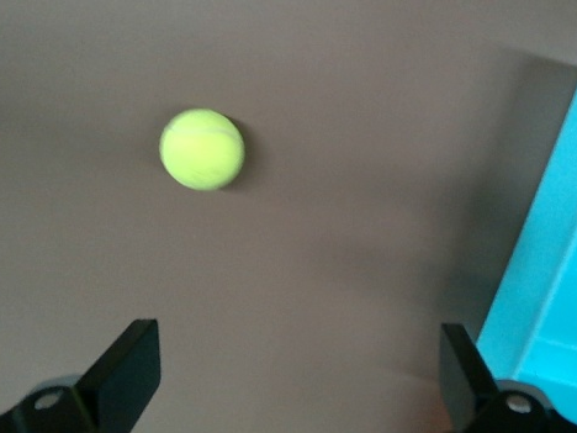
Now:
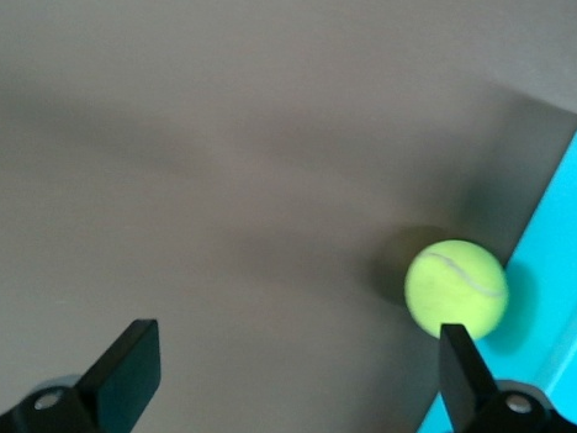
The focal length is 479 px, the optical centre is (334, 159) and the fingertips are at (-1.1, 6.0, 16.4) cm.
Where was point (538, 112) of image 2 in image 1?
[545, 69]
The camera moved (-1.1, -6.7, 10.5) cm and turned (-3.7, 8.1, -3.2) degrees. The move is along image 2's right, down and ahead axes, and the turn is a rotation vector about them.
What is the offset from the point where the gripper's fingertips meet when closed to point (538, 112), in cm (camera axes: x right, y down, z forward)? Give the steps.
In image 1: (545, 69)
Lens distortion: small
Corrected for the turn = (545, 69) rotated by (3.7, -8.1, 3.2) degrees = (476, 52)
Shift in x = 476 − 538 = -62 px
Pixels from centre = 476 − 334 = 142 px
Depth = (focal length × move right − pixels from centre × move ahead) / shift = (479 × (-1.1) − 142 × 10.5) / (-62) = (-526.9 − 1491) / (-62) = -2017.9 / (-62) = 32.5 cm
Right of the camera = (x − centre x) × depth / focal length = (538 − 334) × 32.5 / 479 = 13.8 cm
Down from the camera = (y − centre y) × depth / focal length = (112 − 159) × 32.5 / 479 = -3.2 cm
From the fingertips = (right, down, depth) − fingertips = (13.8, -3.2, 32.5) − (-1.1, 6.0, 16.4) = (14.9, -9.2, 16.1) cm
Between the fingers? no
